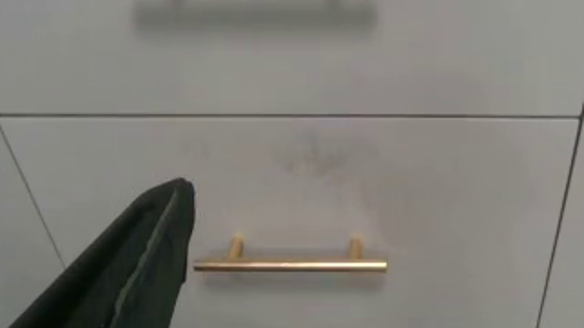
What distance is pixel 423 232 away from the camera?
0.454 metres

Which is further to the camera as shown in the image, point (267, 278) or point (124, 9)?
point (267, 278)

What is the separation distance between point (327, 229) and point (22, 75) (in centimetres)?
23.4

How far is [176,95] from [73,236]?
0.575 ft

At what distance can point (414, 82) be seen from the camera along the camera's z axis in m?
0.375

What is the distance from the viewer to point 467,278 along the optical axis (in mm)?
480

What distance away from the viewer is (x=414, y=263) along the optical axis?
47.6 cm

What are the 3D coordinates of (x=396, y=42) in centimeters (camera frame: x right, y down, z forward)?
(6.5, -7.4, 36.0)

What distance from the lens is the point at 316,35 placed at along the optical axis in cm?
36.4

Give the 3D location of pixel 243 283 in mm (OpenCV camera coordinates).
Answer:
(-41, 105, 513)

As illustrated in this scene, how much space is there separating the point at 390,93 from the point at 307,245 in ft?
0.510

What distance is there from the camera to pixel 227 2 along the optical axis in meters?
0.360

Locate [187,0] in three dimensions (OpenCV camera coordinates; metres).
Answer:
(-0.060, -0.095, 0.363)

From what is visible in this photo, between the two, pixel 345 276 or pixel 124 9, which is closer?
pixel 124 9

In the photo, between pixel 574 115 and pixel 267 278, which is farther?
pixel 267 278

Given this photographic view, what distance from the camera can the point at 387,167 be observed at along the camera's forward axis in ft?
1.381

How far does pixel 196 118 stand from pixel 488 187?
0.704 ft

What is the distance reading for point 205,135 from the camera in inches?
16.59

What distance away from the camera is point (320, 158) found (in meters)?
0.422

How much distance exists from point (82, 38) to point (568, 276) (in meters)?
0.410

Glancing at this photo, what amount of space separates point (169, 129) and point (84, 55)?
7.0 cm
